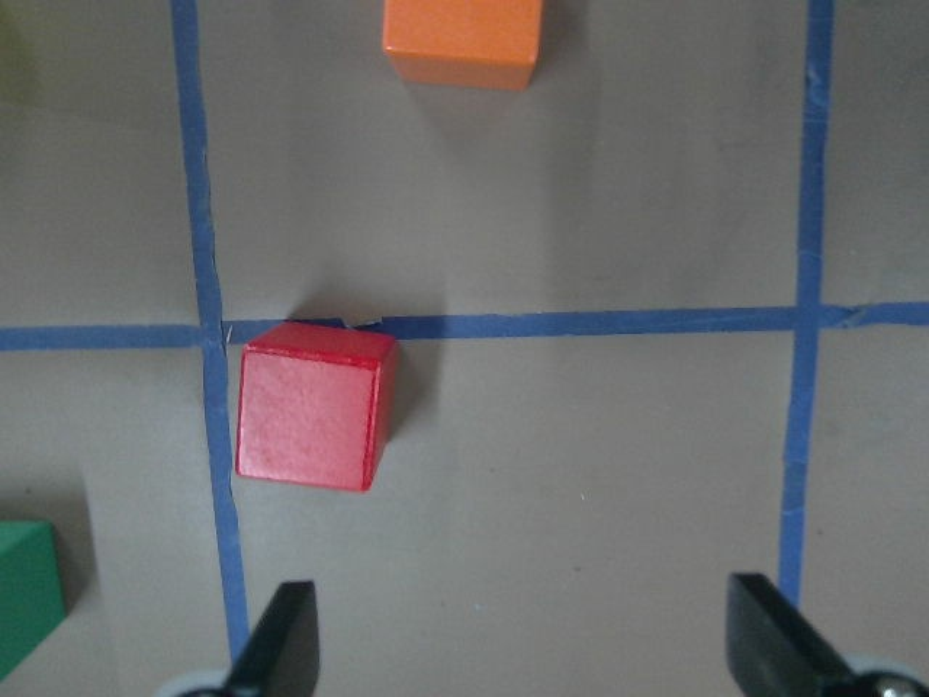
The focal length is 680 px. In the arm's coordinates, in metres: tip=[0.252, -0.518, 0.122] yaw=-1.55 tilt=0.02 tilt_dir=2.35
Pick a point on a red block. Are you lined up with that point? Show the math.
Red block: at (317, 384)
Going straight down, the gripper lands at: (501, 445)
Error right in the picture: about -0.064 m
Error up in the picture: about 0.036 m
Picture right, in the arm's axes = (cos(yaw), sin(yaw)) = (cos(-1.55), sin(-1.55)) = (0.021, -1.000)
Picture up, in the arm's axes = (-sin(yaw), cos(yaw)) = (1.000, 0.021)
Move = error right * picture right + error up * picture up = -0.064 * (0.021, -1.000) + 0.036 * (1.000, 0.021) = (0.035, 0.065) m
New position = tip + move = (0.252, -0.518) + (0.035, 0.065) = (0.287, -0.453) m
Length of the move = sqrt(0.035^2 + 0.065^2) = 0.074 m
Lined up (within 0.02 m)? 0.074 >= 0.02, so no
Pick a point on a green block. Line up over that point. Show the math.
Green block: at (31, 587)
Going straight down, the gripper lands at: (501, 445)
Error right in the picture: about -0.198 m
Error up in the picture: about -0.054 m
Picture right, in the arm's axes = (cos(yaw), sin(yaw)) = (cos(-1.55), sin(-1.55)) = (0.021, -1.000)
Picture up, in the arm's axes = (-sin(yaw), cos(yaw)) = (1.000, 0.021)
Move = error right * picture right + error up * picture up = -0.198 * (0.021, -1.000) + (-0.054) * (1.000, 0.021) = (-0.058, 0.197) m
New position = tip + move = (0.252, -0.518) + (-0.058, 0.197) = (0.194, -0.321) m
Length of the move = sqrt((-0.058)^2 + 0.197^2) = 0.205 m
Lined up to begin with (within 0.02 m)? 0.205 >= 0.02, so no
